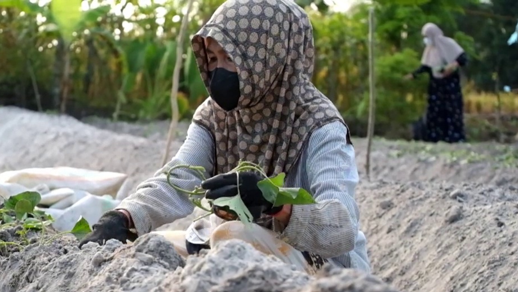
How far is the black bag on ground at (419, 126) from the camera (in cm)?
1304.7
